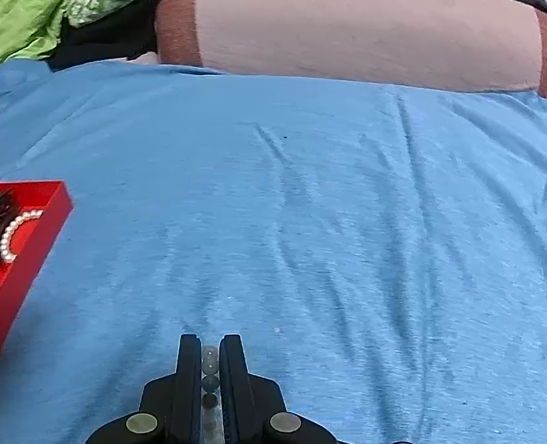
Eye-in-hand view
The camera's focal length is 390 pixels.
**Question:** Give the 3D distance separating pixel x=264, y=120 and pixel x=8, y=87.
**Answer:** Approx. 52.9 centimeters

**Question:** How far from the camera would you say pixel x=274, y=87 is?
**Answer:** Approx. 57.5 centimeters

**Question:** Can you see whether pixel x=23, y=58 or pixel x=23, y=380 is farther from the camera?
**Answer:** Pixel x=23, y=58

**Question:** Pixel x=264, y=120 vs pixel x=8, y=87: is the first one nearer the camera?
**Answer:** Yep

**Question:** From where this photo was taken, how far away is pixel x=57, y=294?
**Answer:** Approx. 28.8 centimeters

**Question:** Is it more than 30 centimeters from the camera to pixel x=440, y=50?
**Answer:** Yep

